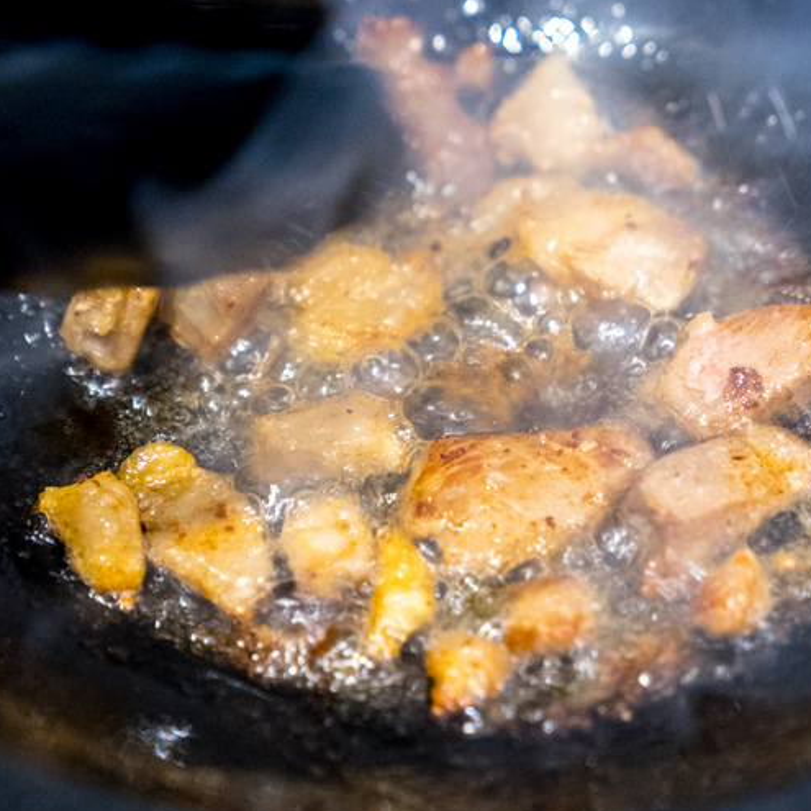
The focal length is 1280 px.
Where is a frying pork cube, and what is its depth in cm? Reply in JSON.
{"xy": [516, 492], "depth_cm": 19.8}
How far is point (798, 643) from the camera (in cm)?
18.8
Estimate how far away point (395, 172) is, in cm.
26.7
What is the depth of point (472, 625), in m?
0.196
